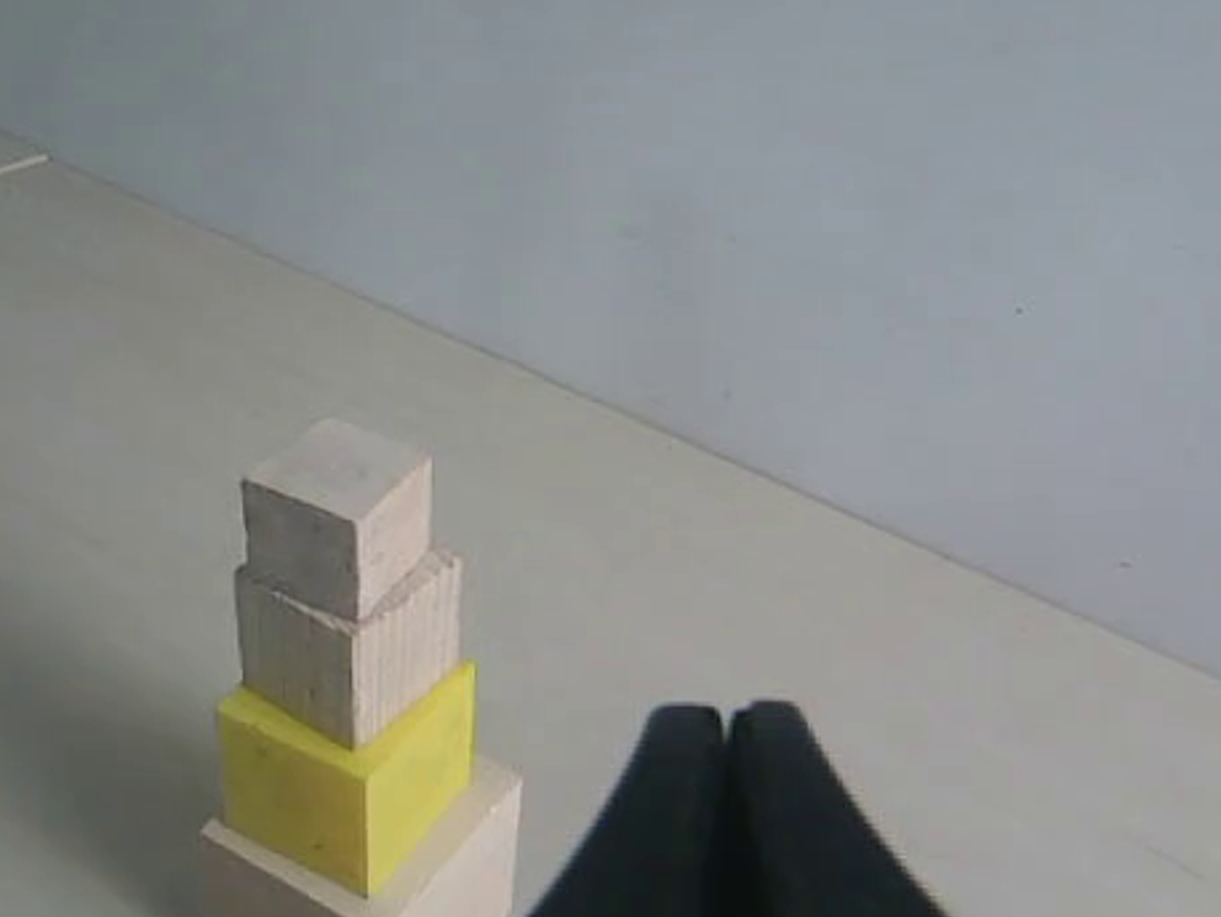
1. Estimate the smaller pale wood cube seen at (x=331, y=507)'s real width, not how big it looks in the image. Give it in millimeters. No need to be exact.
60
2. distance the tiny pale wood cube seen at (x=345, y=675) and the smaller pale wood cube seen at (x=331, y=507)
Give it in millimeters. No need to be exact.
58
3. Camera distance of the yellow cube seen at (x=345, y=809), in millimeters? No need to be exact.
422
